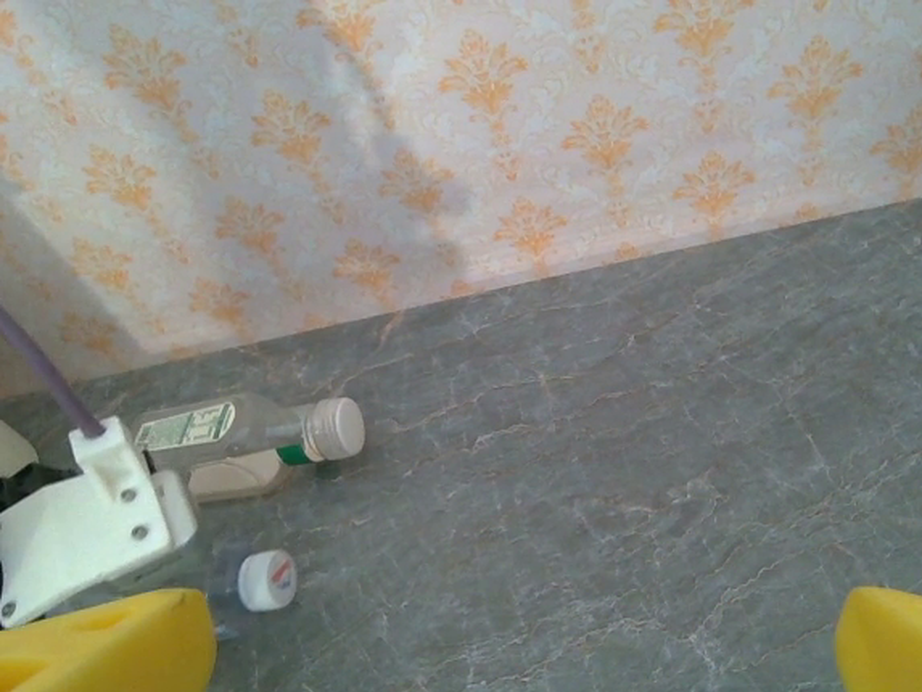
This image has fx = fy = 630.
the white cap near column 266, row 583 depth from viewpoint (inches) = 14
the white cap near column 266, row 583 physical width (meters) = 0.03
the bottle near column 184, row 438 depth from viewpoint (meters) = 0.41
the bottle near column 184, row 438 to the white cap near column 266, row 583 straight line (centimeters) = 13
